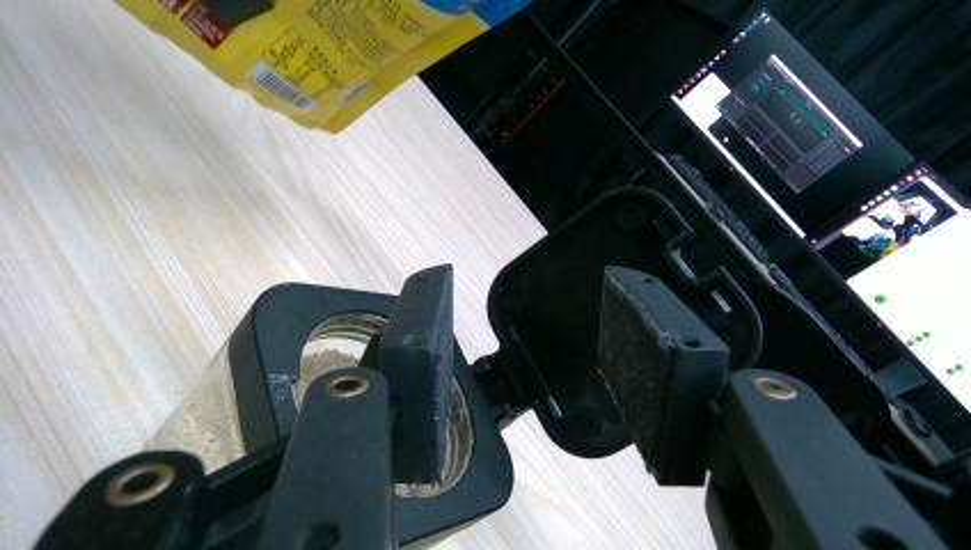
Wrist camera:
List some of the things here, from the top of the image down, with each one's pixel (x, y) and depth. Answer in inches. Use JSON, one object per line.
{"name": "yellow plastic bag", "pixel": [319, 63], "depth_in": 9.3}
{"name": "computer monitor", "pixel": [761, 99], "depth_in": 60.8}
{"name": "computer monitor", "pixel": [903, 248], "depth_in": 57.0}

